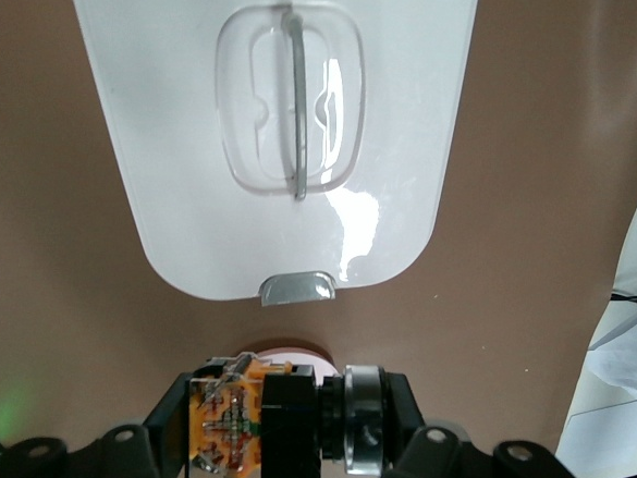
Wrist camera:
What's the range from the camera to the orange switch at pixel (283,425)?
0.131m

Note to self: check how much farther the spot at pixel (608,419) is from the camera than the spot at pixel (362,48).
0.648m

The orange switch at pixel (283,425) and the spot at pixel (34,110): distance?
0.408m

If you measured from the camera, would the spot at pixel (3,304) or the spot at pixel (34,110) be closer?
the spot at pixel (34,110)

